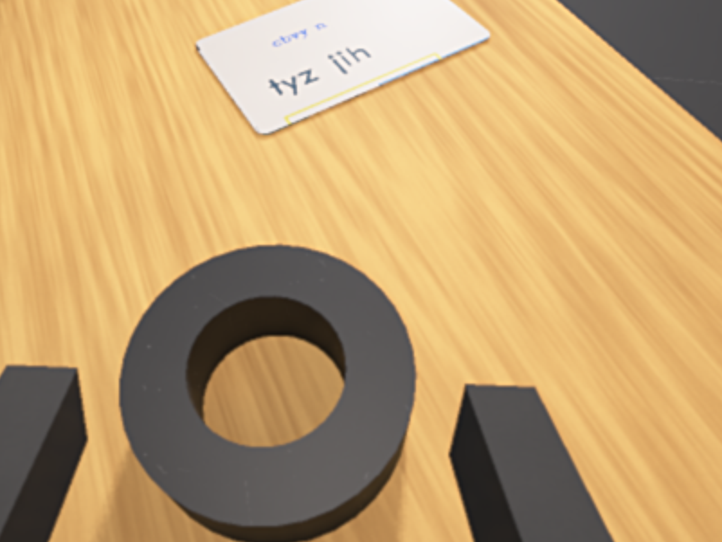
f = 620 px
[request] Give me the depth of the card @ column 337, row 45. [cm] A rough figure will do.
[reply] 20
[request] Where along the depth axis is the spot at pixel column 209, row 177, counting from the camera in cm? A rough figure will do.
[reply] 17
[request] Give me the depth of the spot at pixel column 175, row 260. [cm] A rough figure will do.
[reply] 16
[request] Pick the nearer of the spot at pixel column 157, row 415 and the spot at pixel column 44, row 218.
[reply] spot at pixel column 157, row 415
